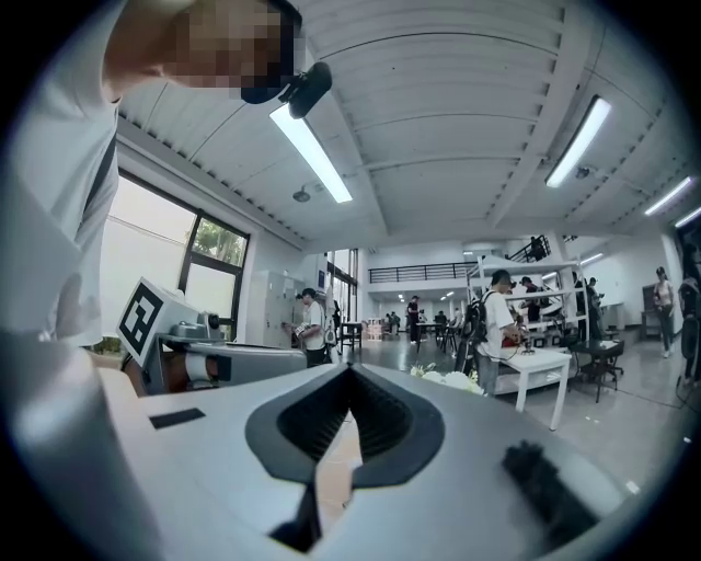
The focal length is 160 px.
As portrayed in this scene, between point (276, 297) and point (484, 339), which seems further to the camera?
point (276, 297)

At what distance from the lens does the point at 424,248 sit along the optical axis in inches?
178.99

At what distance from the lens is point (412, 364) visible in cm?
291.6

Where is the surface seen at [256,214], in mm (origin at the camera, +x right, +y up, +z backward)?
(-1577, 1106, -2388)

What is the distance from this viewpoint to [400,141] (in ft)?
4.47

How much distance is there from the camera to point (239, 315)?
7.673 ft

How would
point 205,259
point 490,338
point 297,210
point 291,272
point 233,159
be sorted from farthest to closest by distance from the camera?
point 291,272 → point 297,210 → point 205,259 → point 233,159 → point 490,338

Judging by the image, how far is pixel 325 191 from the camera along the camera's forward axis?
2135 mm

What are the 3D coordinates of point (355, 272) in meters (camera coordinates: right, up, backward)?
(0.077, 0.250, -4.556)

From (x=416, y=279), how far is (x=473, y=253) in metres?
2.20

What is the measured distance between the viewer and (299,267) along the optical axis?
3548 mm

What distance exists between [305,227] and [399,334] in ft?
12.14

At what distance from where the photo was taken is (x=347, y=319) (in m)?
4.29

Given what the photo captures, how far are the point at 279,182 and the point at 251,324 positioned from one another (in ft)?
6.78

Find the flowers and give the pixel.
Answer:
(449, 379)

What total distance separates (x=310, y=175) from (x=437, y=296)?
4545 millimetres

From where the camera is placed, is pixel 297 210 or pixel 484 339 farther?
pixel 297 210

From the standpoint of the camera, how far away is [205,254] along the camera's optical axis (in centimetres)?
195.5
